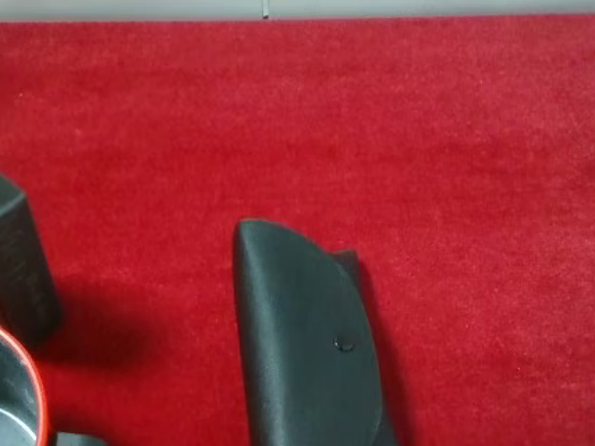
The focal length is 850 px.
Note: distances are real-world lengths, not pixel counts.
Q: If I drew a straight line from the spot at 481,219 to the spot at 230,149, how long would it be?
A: around 168 millimetres
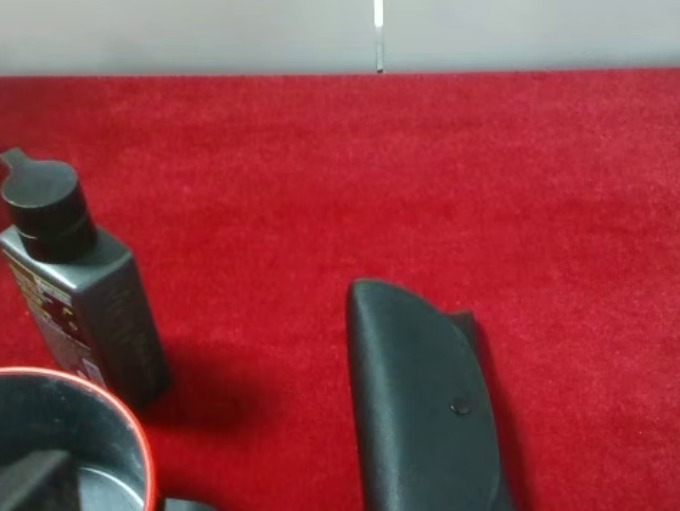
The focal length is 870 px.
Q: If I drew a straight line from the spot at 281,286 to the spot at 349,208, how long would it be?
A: around 78 millimetres
